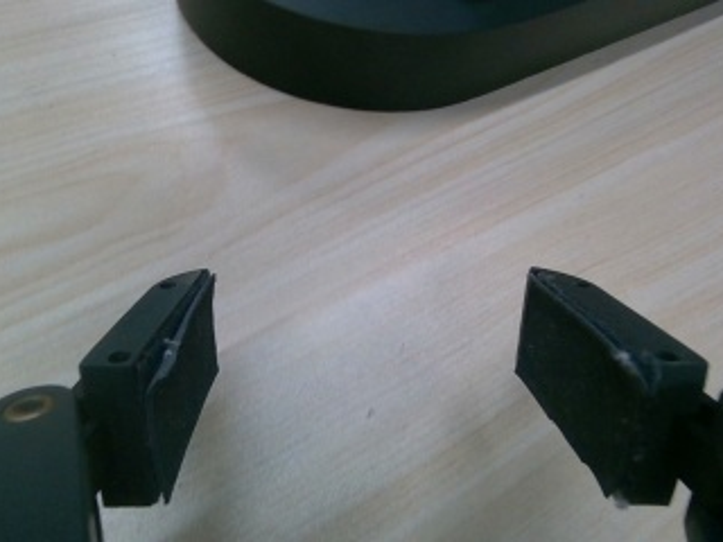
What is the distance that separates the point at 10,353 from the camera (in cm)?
10.9

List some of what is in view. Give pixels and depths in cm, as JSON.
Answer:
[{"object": "tray", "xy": [428, 57], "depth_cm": 15.0}]

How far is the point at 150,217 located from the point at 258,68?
64 millimetres

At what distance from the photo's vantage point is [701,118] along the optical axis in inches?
7.56

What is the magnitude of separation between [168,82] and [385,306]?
4.09 inches

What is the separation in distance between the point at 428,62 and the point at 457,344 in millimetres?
85

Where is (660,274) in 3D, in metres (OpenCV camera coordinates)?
(0.089, 0.001, 0.154)

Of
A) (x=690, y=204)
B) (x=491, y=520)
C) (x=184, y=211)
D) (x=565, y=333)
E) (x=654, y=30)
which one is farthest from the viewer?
(x=654, y=30)

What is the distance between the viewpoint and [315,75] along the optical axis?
0.506 feet

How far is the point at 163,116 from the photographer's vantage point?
15.1 cm

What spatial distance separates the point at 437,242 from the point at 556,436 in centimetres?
5.9

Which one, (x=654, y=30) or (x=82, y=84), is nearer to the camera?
(x=82, y=84)

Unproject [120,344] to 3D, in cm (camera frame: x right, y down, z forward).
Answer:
(-3.5, 1.1, 6.8)

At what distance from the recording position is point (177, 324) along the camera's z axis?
78mm

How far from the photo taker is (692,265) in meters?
0.157

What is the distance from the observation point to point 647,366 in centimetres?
7.1

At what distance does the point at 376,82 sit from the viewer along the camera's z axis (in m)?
0.155

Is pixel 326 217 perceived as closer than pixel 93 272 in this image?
No
